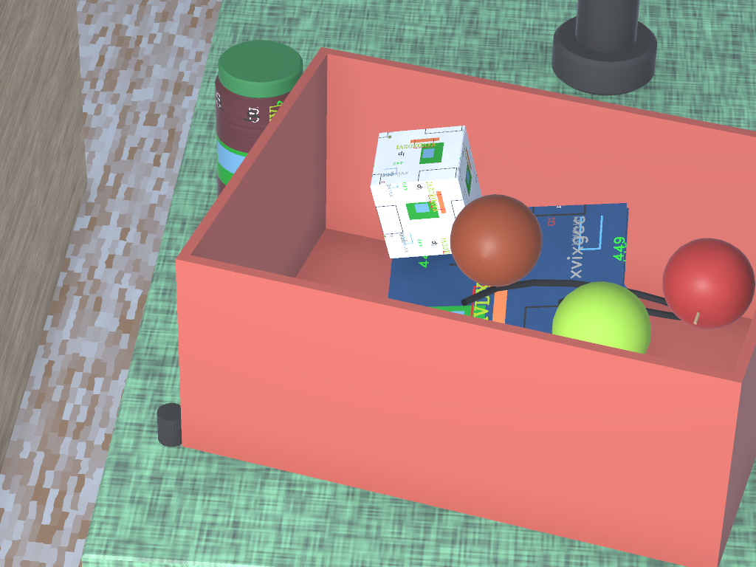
Let me know the depth of the box at column 422, row 187. In m, please. Digits only.
1.91
Let me know the depth of the ball at column 496, row 240. In m, please. Digits only.
1.82
Let me know the depth of the cap at column 169, row 424. In m, please. Digits only.
1.87
Let me know the depth of point column 662, row 86. In m, please. Digits only.
2.29
Let me know the depth of point column 661, row 5. In m, please. Digits only.
2.40
Let me know the depth of point column 672, row 164. In m, please. Digits only.
1.95
Estimate, in the real 3D scene, the distance from the box at column 422, row 187 to the cap at column 169, row 424. In m, please. Digits only.
0.26
Estimate the real-world distance between point column 210, row 367 and the ball at column 496, row 240. In m, please. Digits only.
0.22
